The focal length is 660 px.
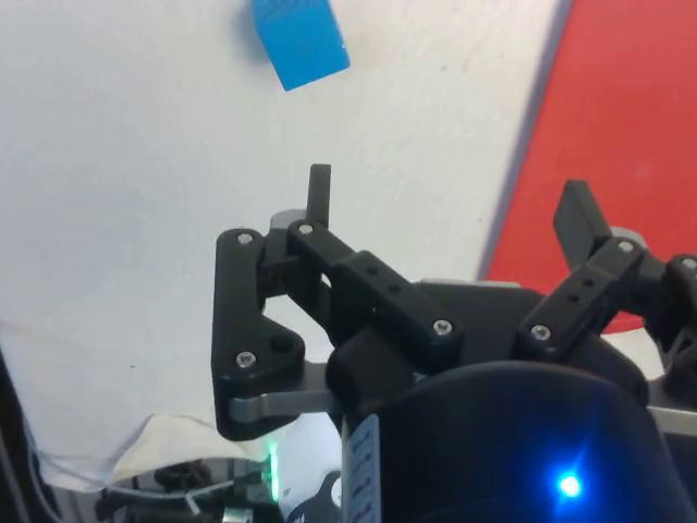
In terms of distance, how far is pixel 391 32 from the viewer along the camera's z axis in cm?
48.4

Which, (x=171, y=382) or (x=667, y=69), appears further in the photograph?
(x=171, y=382)

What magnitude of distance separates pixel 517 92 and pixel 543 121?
0.121 ft

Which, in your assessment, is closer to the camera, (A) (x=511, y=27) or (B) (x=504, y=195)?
(A) (x=511, y=27)

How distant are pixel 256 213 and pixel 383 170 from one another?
118 mm

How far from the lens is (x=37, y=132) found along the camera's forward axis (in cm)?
50.6

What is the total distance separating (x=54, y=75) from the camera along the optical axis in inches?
18.77

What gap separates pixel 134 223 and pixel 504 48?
0.34 meters

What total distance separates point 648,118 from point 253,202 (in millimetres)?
340

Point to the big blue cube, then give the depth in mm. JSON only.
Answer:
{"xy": [300, 41], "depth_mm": 428}

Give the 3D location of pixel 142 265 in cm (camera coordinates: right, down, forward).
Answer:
(-19.1, -0.7, 60.8)

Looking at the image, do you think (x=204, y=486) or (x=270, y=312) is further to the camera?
(x=204, y=486)

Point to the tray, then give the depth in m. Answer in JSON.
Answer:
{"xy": [632, 131], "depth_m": 0.565}

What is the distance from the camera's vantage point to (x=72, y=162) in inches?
20.76

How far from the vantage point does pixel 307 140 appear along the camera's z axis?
1.764 ft

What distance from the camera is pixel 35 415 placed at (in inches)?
29.03

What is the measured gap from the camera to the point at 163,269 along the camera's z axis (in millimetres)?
615

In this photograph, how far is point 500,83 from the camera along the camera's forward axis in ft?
1.71

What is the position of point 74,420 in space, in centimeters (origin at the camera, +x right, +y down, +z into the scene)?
(-31.1, 16.5, 75.3)
